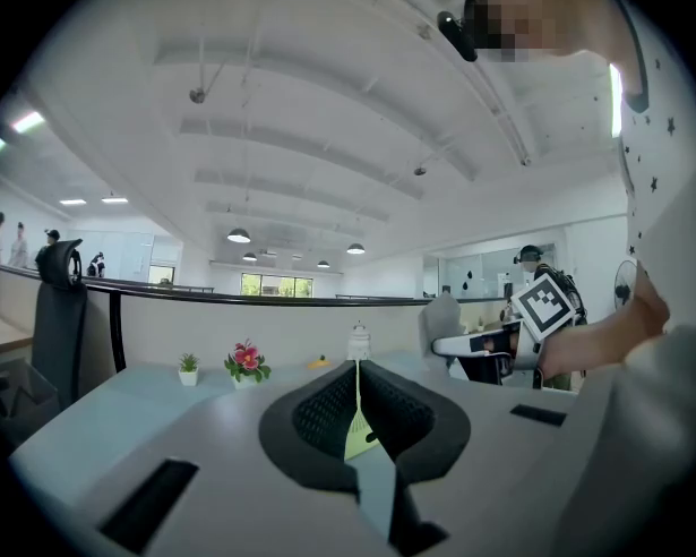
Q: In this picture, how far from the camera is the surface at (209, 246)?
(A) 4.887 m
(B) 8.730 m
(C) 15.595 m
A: A
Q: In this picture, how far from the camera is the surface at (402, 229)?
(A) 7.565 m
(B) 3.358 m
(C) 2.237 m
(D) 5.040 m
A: D
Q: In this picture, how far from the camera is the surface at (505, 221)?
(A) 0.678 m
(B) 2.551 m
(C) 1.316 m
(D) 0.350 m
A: B
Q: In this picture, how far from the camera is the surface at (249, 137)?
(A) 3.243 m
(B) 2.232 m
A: B
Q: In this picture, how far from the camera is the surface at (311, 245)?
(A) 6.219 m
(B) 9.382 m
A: A
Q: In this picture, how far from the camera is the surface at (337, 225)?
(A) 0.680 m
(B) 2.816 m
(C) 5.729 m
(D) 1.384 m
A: C
